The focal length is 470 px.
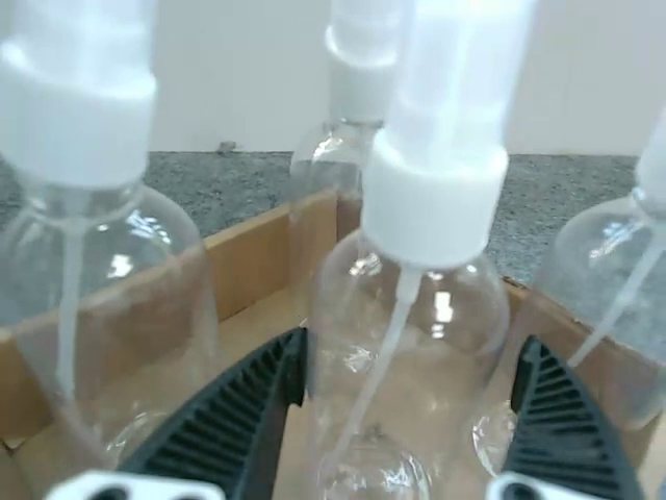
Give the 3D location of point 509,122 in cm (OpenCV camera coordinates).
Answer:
(11.6, -9.1, 33.4)

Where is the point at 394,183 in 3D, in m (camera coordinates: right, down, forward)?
(0.008, -0.011, 0.077)

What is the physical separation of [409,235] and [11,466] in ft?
0.459

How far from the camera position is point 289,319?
7.94 inches

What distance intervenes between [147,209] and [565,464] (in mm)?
88

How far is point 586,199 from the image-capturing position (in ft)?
0.983

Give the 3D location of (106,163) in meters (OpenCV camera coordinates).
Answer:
(-0.039, -0.014, 0.077)

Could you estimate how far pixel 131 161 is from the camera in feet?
0.263

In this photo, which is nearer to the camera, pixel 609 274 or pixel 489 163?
pixel 489 163

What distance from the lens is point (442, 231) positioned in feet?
0.259

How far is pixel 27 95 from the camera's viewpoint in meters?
0.072

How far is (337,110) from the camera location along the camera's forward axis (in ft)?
0.389

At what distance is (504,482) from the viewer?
0.071 meters

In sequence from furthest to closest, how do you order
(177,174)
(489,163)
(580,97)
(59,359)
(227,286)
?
(580,97)
(177,174)
(227,286)
(59,359)
(489,163)

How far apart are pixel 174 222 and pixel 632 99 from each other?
350 mm

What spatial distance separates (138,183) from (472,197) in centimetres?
5.9

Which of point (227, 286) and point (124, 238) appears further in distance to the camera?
point (227, 286)

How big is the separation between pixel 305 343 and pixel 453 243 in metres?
0.049

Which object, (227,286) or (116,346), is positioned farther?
(227,286)

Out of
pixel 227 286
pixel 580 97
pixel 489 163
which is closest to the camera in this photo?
pixel 489 163

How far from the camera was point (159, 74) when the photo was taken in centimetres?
29.0

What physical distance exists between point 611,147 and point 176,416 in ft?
1.221

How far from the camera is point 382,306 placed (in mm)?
90
